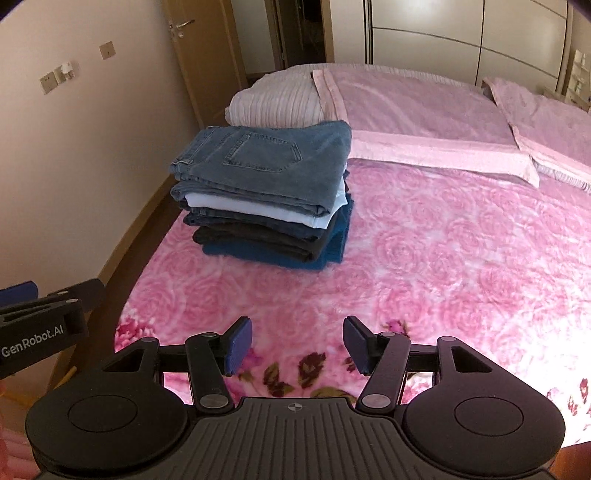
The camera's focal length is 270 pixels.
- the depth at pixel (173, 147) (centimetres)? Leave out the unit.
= 160.0
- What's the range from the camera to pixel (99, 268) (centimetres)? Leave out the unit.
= 123.1
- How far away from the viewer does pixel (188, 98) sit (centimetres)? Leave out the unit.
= 156.7
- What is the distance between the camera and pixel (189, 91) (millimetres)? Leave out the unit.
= 1483
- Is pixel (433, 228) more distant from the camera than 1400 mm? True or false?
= false
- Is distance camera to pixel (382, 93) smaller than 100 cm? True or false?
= true
